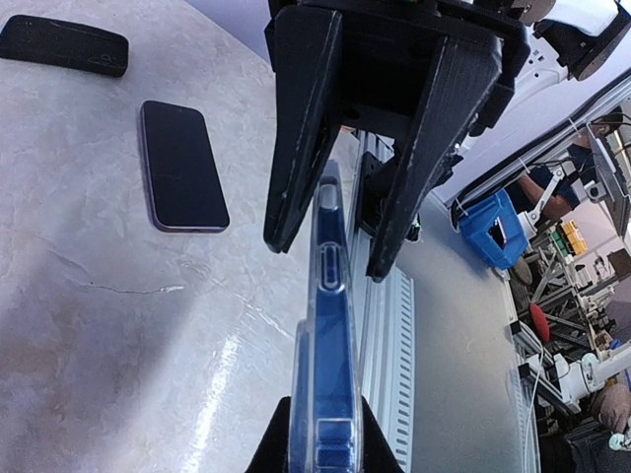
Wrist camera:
Prompt: Depth to pixel x=490, y=40, please. Give it in millimetres.
Response: 89 mm

Prompt: How far apart are pixel x=114, y=190 and pixel x=473, y=42 in real space, point to point (millimetres)?
Response: 259 mm

Prompt: What's farther from the viewpoint: pixel x=475, y=24 or pixel x=60, y=82?
Response: pixel x=60, y=82

